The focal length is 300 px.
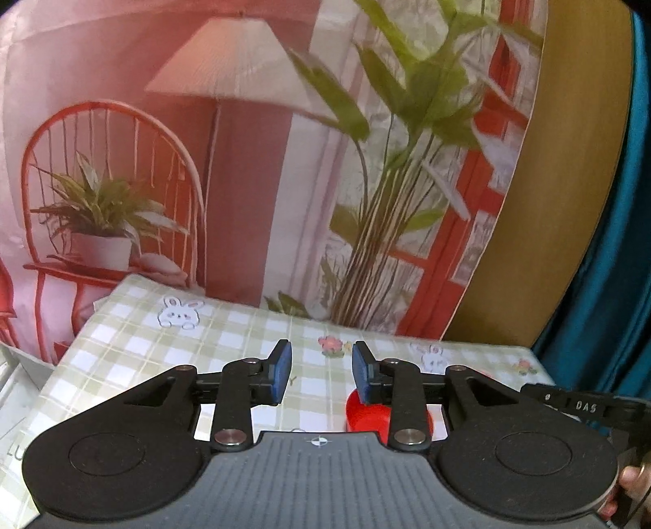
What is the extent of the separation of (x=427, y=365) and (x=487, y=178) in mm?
322

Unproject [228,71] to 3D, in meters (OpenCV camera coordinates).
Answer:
(-0.129, -0.275, 0.345)

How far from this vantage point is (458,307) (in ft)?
1.78

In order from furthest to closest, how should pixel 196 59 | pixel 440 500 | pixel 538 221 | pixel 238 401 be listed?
pixel 538 221 → pixel 196 59 → pixel 238 401 → pixel 440 500

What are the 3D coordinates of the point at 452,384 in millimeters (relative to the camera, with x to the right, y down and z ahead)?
(39, 34, 81)

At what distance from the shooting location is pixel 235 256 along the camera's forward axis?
1.609 feet

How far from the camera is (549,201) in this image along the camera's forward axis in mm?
424

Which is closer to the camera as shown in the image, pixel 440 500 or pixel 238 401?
pixel 440 500

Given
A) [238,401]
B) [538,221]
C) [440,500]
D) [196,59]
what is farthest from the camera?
[538,221]

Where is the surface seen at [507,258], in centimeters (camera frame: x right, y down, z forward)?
(35.3, -2.0, 50.5)

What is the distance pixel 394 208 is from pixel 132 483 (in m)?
0.46

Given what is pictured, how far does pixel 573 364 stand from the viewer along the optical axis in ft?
1.63

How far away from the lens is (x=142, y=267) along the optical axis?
19.13 inches

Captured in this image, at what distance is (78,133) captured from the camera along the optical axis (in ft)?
1.11

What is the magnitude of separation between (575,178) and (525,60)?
0.23 metres

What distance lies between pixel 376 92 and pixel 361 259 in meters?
0.26

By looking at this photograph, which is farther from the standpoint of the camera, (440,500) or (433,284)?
(433,284)

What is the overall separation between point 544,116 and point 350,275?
17.26 inches

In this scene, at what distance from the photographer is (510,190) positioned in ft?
1.45

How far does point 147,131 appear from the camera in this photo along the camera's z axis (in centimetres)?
36.7

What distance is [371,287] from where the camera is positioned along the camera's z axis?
525 millimetres

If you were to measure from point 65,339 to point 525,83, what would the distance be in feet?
3.35

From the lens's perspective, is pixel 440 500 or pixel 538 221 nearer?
pixel 440 500
